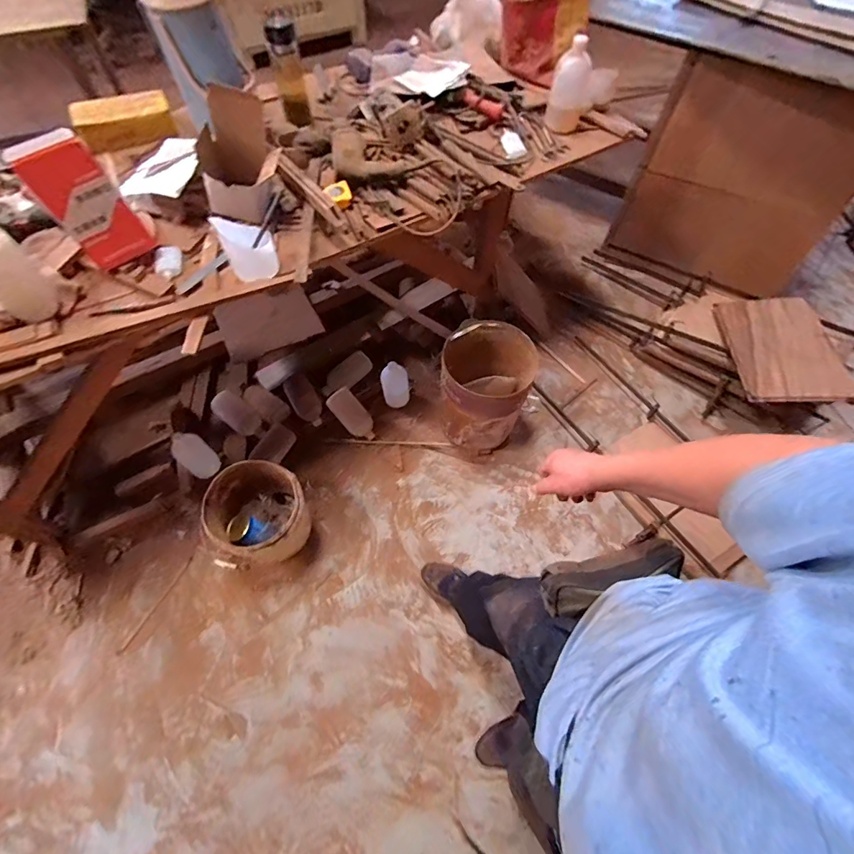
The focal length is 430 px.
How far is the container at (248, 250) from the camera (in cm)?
88.6
